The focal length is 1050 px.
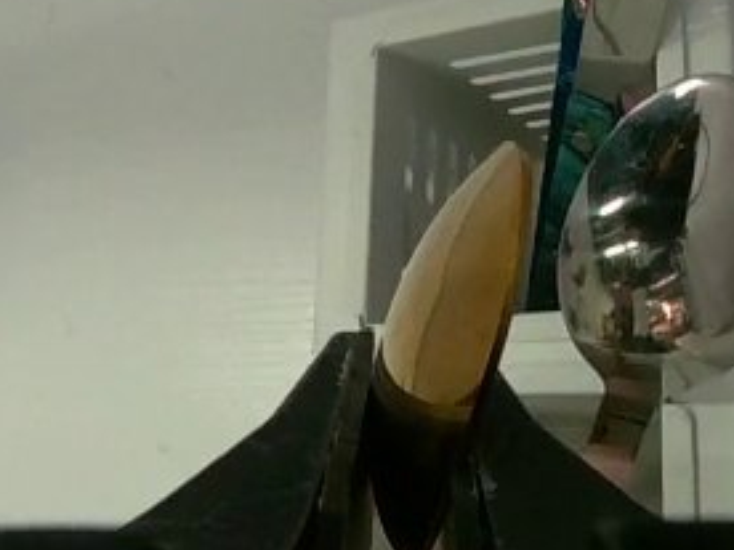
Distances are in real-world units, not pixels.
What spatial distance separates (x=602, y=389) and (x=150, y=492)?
283mm

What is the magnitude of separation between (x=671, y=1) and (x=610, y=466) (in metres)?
0.104

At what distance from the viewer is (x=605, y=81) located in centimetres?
24.5

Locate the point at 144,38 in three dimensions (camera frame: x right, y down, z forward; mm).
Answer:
(-110, -118, 520)

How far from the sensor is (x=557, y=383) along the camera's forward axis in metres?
0.229

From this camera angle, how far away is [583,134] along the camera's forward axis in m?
0.256

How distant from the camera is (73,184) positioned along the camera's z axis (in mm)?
525

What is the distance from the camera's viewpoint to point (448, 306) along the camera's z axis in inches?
4.65

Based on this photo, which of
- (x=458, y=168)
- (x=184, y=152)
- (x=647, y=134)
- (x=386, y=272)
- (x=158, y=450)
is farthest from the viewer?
(x=184, y=152)

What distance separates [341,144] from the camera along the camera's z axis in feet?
0.903

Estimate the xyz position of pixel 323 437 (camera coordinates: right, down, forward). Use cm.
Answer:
(-0.4, 1.6, 10.3)

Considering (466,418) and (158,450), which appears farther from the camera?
(158,450)

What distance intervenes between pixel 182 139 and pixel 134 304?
0.079 m

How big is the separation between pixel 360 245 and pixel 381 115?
0.036m

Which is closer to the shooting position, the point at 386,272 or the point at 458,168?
the point at 386,272

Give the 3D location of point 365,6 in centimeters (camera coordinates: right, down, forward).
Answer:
(0.0, -11.6, 44.9)

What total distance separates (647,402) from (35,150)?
41.3 cm

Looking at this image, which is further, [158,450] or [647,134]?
[158,450]

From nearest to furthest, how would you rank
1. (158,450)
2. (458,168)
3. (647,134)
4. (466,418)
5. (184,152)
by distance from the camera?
(466,418) < (647,134) < (458,168) < (158,450) < (184,152)

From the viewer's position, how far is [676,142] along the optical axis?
183 millimetres

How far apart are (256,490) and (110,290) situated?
0.421 metres

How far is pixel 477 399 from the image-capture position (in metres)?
0.111

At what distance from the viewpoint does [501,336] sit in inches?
4.69
